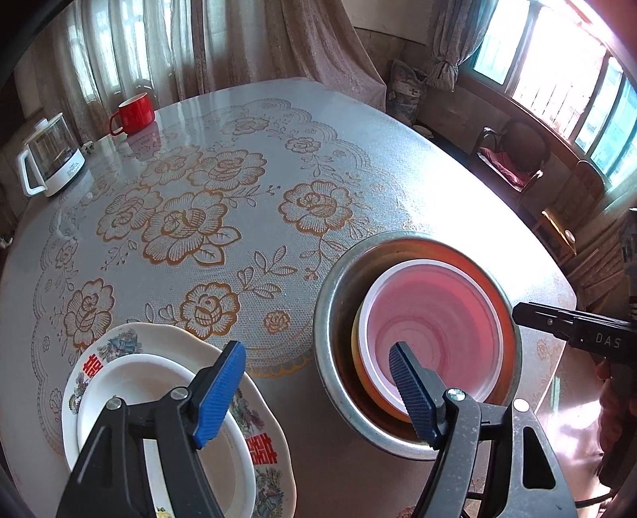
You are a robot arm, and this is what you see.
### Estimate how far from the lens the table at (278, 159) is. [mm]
about 324 millimeters

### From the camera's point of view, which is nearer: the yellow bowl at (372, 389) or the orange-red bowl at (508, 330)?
the yellow bowl

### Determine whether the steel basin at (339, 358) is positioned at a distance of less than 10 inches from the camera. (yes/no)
yes

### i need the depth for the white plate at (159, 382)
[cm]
about 13.6 centimeters

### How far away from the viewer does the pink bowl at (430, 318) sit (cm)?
about 18.3 centimeters

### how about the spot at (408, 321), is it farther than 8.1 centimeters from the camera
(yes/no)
yes

